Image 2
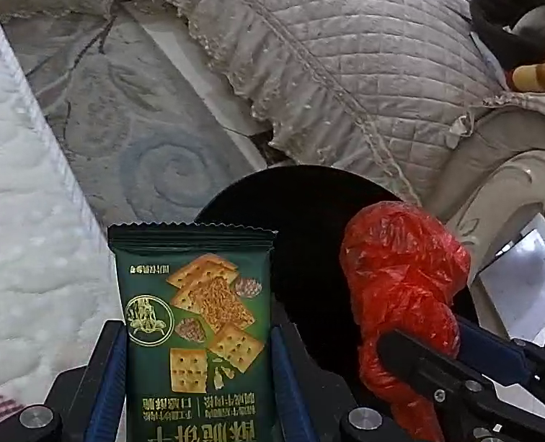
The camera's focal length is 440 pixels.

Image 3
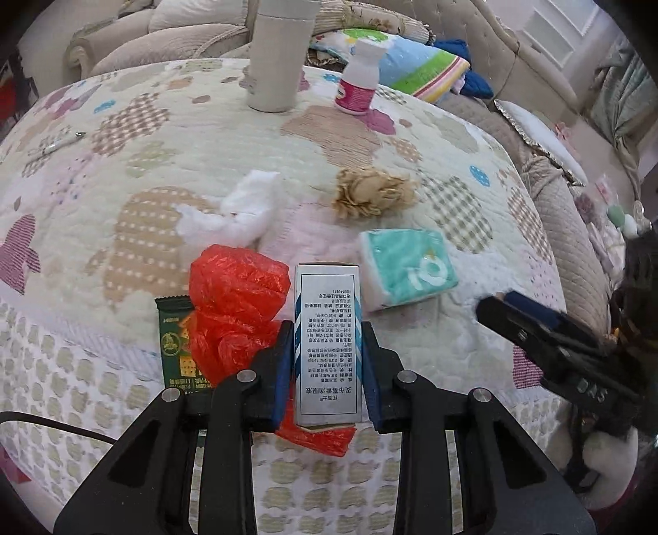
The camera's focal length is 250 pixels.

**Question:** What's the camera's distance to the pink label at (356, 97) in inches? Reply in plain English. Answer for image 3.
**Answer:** I'd estimate 10.6 inches.

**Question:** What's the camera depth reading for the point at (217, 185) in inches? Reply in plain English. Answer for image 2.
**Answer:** 32.9 inches from the camera.

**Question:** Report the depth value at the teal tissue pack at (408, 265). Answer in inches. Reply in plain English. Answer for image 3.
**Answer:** The depth is 6.9 inches.

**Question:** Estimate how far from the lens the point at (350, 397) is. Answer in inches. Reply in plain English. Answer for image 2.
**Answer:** It's roughly 3.5 inches from the lens.

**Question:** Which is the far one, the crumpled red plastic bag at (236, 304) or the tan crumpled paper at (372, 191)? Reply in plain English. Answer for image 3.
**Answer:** the tan crumpled paper

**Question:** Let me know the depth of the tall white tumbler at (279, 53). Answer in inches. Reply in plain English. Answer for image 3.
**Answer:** Looks like 7.6 inches.

